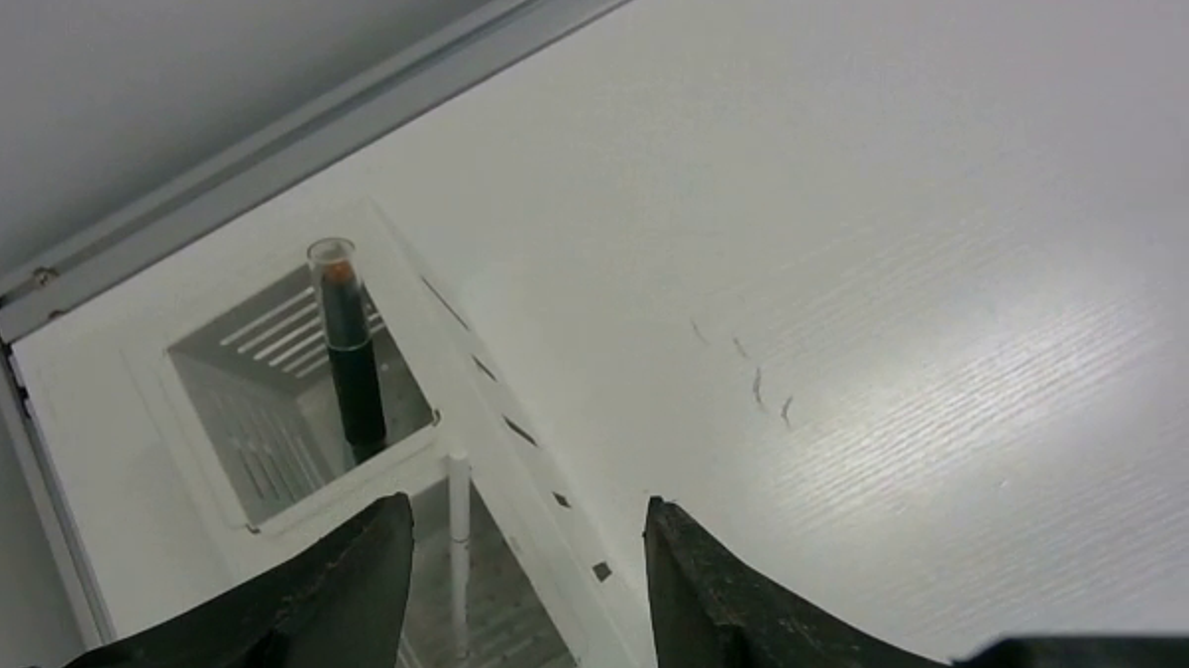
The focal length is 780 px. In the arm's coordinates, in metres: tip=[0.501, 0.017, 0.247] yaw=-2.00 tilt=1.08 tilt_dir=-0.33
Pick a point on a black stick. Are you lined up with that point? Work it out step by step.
Black stick: at (353, 387)
Where the gripper would land if it went straight down: (631, 551)
Error right in the picture ≈ -0.092 m
Error up in the picture ≈ 0.058 m
Picture right, in the arm's axes = (cos(yaw), sin(yaw)) = (cos(-2.00), sin(-2.00)) = (-0.416, -0.909)
Picture up, in the arm's axes = (-sin(yaw), cos(yaw)) = (0.909, -0.416)
Move = error right · picture right + error up · picture up = -0.092 · (-0.416, -0.909) + 0.058 · (0.909, -0.416) = (0.091, 0.060) m
Goal = tip + move = (0.501, 0.017) + (0.091, 0.060) = (0.592, 0.077) m
Length of the move = √(0.091² + 0.060²) = 0.109 m
Lined up (within 0.02 m)? 0.109 ≥ 0.02, so no
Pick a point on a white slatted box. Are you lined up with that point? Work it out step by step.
White slatted box: at (189, 466)
Where the gripper would land if it went straight down: (631, 551)
Error right in the picture ≈ -0.141 m
Error up in the picture ≈ 0.026 m
Picture right, in the arm's axes = (cos(yaw), sin(yaw)) = (cos(-2.00), sin(-2.00)) = (-0.416, -0.909)
Picture up, in the arm's axes = (-sin(yaw), cos(yaw)) = (0.909, -0.416)
Move = error right · picture right + error up · picture up = -0.141 · (-0.416, -0.909) + 0.026 · (0.909, -0.416) = (0.082, 0.117) m
Goal = tip + move = (0.501, 0.017) + (0.082, 0.117) = (0.583, 0.134) m
Length of the move = √(0.082² + 0.117²) = 0.143 m
Lined up (within 0.02 m)? 0.143 ≥ 0.02, so no
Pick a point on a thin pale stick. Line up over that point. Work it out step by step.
Thin pale stick: at (456, 575)
Where the gripper would land if it went straight down: (631, 551)
Error right in the picture ≈ -0.056 m
Error up in the picture ≈ -0.011 m
Picture right, in the arm's axes = (cos(yaw), sin(yaw)) = (cos(-2.00), sin(-2.00)) = (-0.416, -0.909)
Picture up, in the arm's axes = (-sin(yaw), cos(yaw)) = (0.909, -0.416)
Move = error right · picture right + error up · picture up = -0.056 · (-0.416, -0.909) + (-0.011) · (0.909, -0.416) = (0.013, 0.055) m
Goal = tip + move = (0.501, 0.017) + (0.013, 0.055) = (0.514, 0.072) m
Length of the move = √(0.013² + 0.055²) = 0.057 m
Lined up already (within 0.02 m)? 0.057 ≥ 0.02, so no
